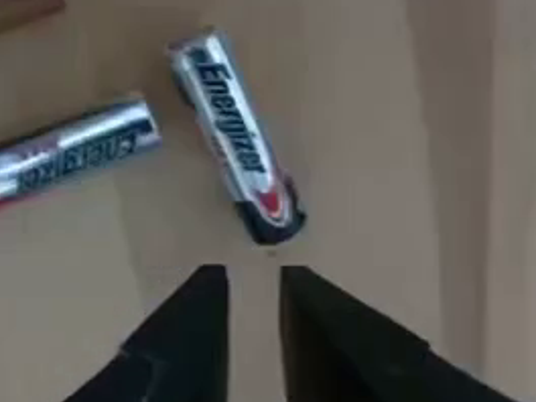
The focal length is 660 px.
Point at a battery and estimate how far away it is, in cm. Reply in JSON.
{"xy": [208, 76], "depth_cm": 13.4}
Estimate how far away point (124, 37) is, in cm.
13.7
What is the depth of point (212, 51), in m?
0.133
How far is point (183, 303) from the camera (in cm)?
8.8
